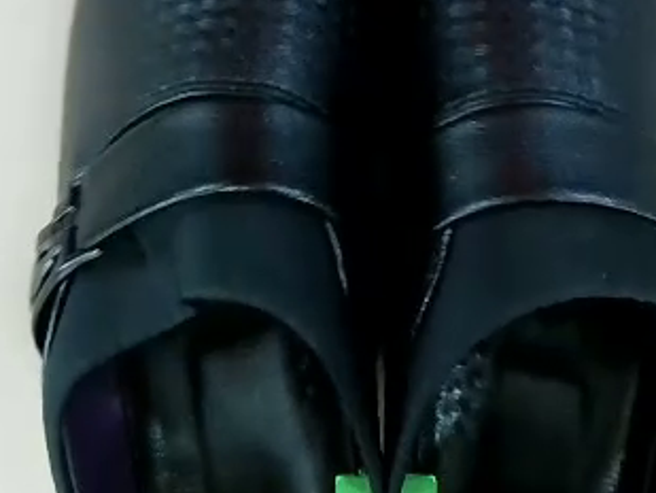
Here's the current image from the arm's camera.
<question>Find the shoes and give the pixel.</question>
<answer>column 366, row 149</answer>
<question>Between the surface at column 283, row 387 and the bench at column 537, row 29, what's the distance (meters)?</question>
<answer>bench not found</answer>
